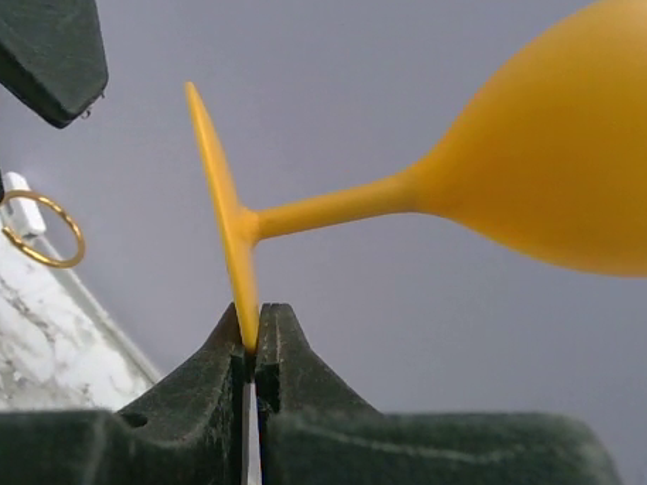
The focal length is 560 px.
Report the depth value at pixel (572, 481). (in cm) A rough figure will do.
3 cm
Between pixel (579, 48) and pixel (295, 303), how much farther out is the latter, in cm? A rough figure will do.
55 cm
depth from camera for pixel (63, 58)
(in cm) A rough figure will do.
9 cm
What's the depth of pixel (591, 258) in this frame, in cm? A rough figure will do.
14 cm
Which is closer to the camera if you compare pixel (295, 340) and pixel (180, 328)?
pixel (295, 340)
what's the real distance pixel (295, 303) to pixel (579, 48)
(in cm) A rough figure will do.
57 cm
Give me the direct distance from pixel (591, 258) to pixel (295, 340). (in cm) A rough figure will do.
8 cm
